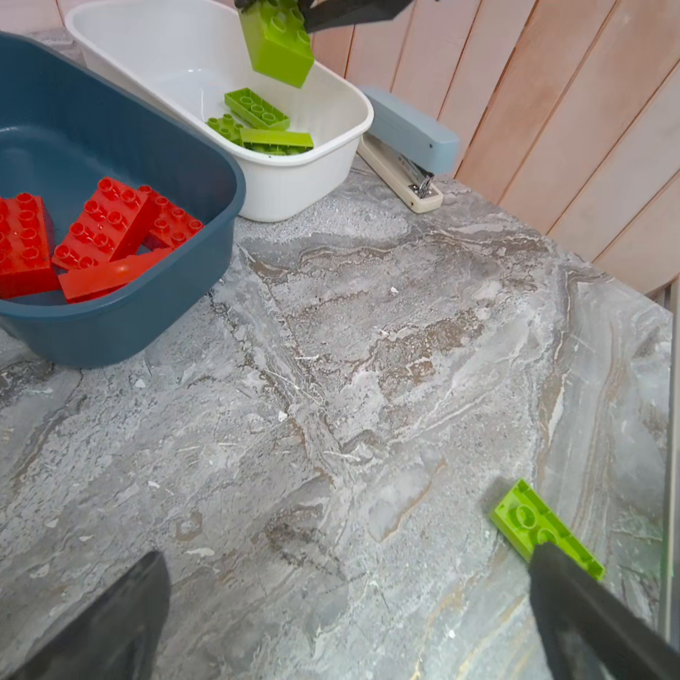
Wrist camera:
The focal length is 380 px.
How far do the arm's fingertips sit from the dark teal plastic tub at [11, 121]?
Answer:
40.5 cm
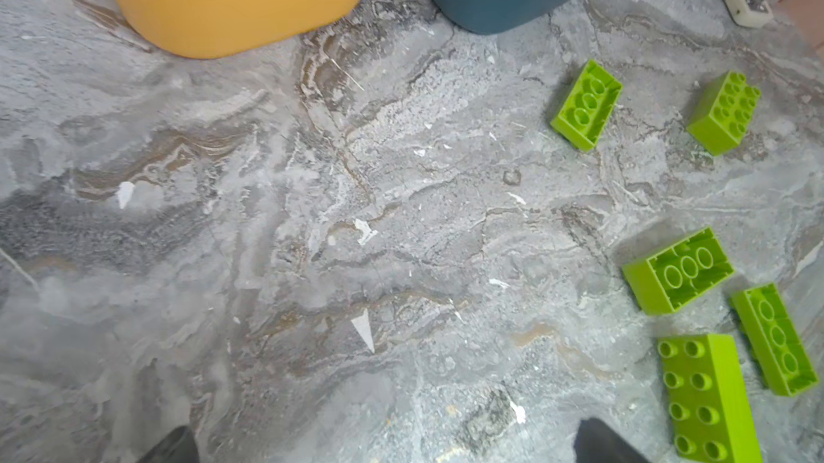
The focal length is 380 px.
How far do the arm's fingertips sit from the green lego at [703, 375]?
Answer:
21.1 cm
